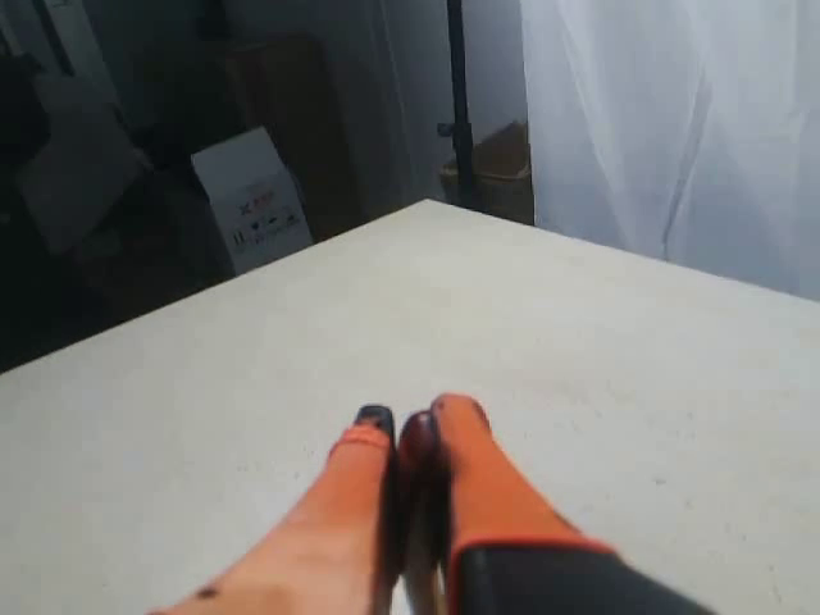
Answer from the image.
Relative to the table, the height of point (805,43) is 15.7 cm.
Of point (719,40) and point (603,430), point (603,430) is lower.
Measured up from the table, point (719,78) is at 12.6 cm.
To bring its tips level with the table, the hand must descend 18.9 cm.
